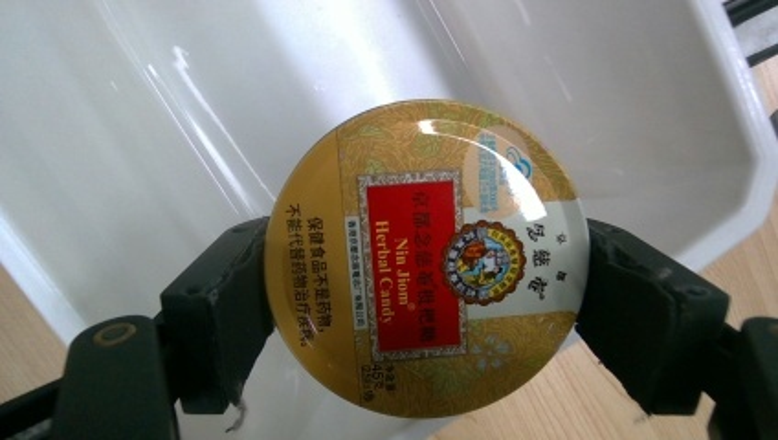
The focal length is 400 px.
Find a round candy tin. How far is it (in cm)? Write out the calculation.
Pixel: (428, 242)
Edges: (266, 259), (588, 259)
Apparent size = 588 - 266 = 322 px
True size ≈ 6.8 cm
Distance from the camera = focal length * true size / apparent size = 400 * 6.8 / 322 = 8.4 cm
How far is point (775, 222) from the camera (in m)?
0.248
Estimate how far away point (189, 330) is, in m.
0.067
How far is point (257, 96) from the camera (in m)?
0.211
